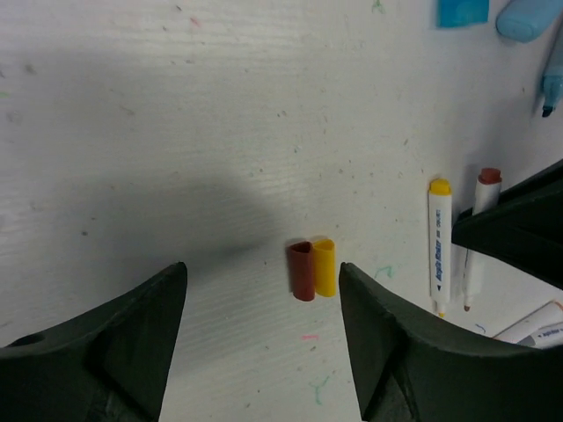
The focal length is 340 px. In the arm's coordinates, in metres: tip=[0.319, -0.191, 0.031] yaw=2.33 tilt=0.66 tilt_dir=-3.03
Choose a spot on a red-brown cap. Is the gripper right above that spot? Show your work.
Red-brown cap: at (302, 272)
Spot straight below the gripper: (249, 249)
Offset right in the picture ≈ 0.025 m
Offset up in the picture ≈ -0.014 m
Picture right, in the arm's axes = (cos(yaw), sin(yaw)) = (cos(2.33), sin(2.33)) = (-0.688, 0.725)
Picture up, in the arm's axes = (-sin(yaw), cos(yaw)) = (-0.725, -0.688)
Move = offset right · picture right + offset up · picture up = 0.025 · (-0.688, 0.725) + (-0.014) · (-0.725, -0.688) = (-0.007, 0.028) m
Goal = tip + move = (0.319, -0.191) + (-0.007, 0.028) = (0.312, -0.163) m
Length of the move = √((-0.007)² + 0.028²) = 0.029 m
Lined up (within 0.02 m)? 0.029 ≥ 0.02, so no
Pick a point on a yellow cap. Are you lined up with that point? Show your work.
Yellow cap: at (325, 266)
Spot straight below the gripper: (249, 249)
Offset right in the picture ≈ 0.039 m
Offset up in the picture ≈ -0.013 m
Picture right, in the arm's axes = (cos(yaw), sin(yaw)) = (cos(2.33), sin(2.33)) = (-0.688, 0.725)
Picture up, in the arm's axes = (-sin(yaw), cos(yaw)) = (-0.725, -0.688)
Move = offset right · picture right + offset up · picture up = 0.039 · (-0.688, 0.725) + (-0.013) · (-0.725, -0.688) = (-0.017, 0.037) m
Goal = tip + move = (0.319, -0.191) + (-0.017, 0.037) = (0.302, -0.154) m
Length of the move = √((-0.017)² + 0.037²) = 0.041 m
Lined up (within 0.02 m)? 0.041 ≥ 0.02, so no
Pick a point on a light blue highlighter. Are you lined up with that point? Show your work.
Light blue highlighter: at (528, 20)
Spot straight below the gripper: (249, 249)
Offset right in the picture ≈ 0.152 m
Offset up in the picture ≈ 0.111 m
Picture right, in the arm's axes = (cos(yaw), sin(yaw)) = (cos(2.33), sin(2.33)) = (-0.688, 0.725)
Picture up, in the arm's axes = (-sin(yaw), cos(yaw)) = (-0.725, -0.688)
Move = offset right · picture right + offset up · picture up = 0.152 · (-0.688, 0.725) + 0.111 · (-0.725, -0.688) = (-0.185, 0.034) m
Goal = tip + move = (0.319, -0.191) + (-0.185, 0.034) = (0.134, -0.157) m
Length of the move = √((-0.185)² + 0.034²) = 0.188 m
Lined up (within 0.02 m)? 0.188 ≥ 0.02, so no
